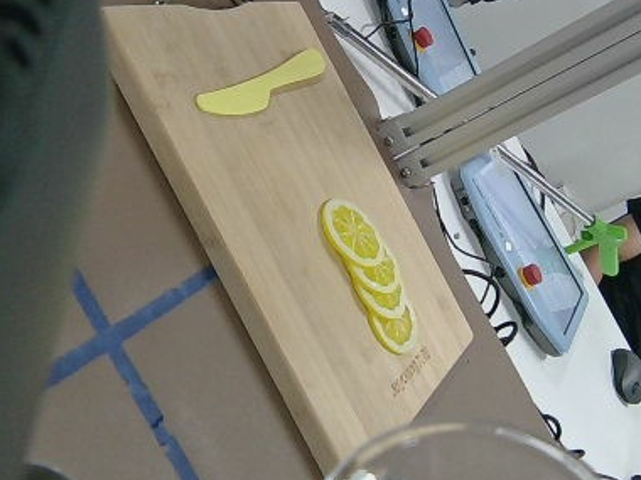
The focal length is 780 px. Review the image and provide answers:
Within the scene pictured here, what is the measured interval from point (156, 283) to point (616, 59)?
394 mm

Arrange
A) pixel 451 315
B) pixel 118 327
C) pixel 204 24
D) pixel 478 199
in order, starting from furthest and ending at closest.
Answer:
1. pixel 478 199
2. pixel 451 315
3. pixel 204 24
4. pixel 118 327

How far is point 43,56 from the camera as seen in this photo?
0.251 feet

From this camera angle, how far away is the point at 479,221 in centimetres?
103.1

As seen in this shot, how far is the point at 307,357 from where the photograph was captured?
490 millimetres

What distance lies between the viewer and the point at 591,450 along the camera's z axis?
1.07 meters

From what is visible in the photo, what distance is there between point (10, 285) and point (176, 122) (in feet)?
1.35

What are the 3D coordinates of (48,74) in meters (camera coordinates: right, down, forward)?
(-0.026, -0.016, 0.077)

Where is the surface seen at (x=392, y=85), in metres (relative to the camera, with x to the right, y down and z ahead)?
(0.093, -0.203, 1.006)

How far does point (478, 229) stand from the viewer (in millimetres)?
1037

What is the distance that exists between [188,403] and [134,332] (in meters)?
0.05

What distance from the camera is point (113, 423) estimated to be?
388 mm

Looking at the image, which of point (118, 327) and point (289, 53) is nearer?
point (118, 327)

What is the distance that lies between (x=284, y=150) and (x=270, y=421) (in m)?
0.19

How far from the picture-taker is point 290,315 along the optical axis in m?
0.49

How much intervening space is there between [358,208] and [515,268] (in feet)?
1.64

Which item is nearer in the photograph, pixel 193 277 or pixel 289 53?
pixel 193 277

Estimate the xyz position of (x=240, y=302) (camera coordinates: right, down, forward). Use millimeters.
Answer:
(-48, 37, 479)

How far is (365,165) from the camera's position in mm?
638

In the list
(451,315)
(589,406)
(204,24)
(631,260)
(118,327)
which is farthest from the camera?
(631,260)

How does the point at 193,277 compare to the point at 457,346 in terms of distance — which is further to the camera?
the point at 457,346

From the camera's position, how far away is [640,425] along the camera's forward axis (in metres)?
1.27
